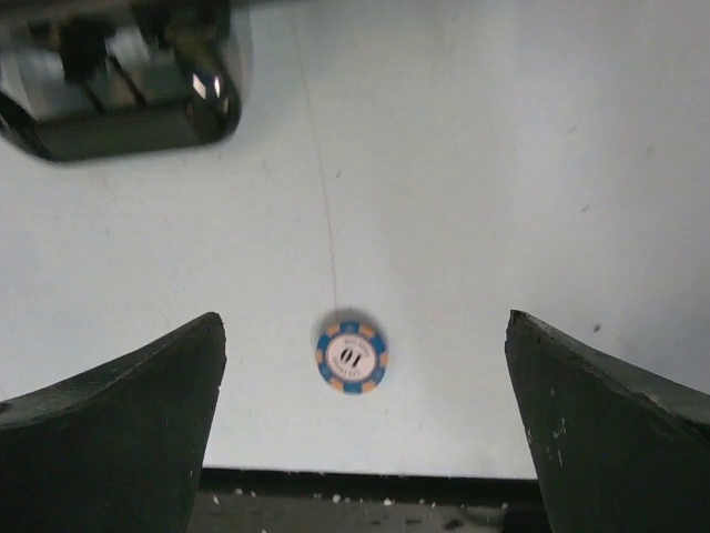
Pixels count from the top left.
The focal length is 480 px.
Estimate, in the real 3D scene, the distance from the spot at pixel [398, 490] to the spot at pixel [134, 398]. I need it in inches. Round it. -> Around 9 inches, point to point.
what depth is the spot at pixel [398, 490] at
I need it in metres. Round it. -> Somewhere near 0.28 metres.
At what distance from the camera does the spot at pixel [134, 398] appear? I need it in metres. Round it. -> 0.09 metres or so.
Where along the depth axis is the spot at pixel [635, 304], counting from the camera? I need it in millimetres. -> Its depth is about 225 millimetres.
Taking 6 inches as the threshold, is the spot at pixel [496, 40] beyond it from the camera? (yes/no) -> yes
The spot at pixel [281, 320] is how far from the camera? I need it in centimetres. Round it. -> Close to 27 centimetres.
